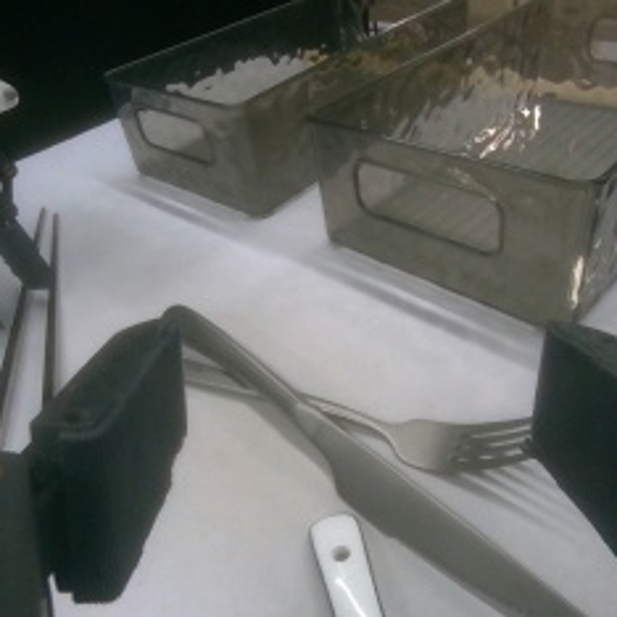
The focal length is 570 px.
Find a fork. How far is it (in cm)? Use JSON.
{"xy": [436, 441], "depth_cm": 22.4}
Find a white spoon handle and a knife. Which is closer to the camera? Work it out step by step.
White spoon handle: at (344, 581), depth ≈ 18.0 cm
Knife: at (383, 486), depth ≈ 21.2 cm
Depths: 18.0 < 21.2
Answer: white spoon handle
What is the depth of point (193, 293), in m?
0.325
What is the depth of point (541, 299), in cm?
25.0
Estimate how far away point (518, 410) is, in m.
0.231
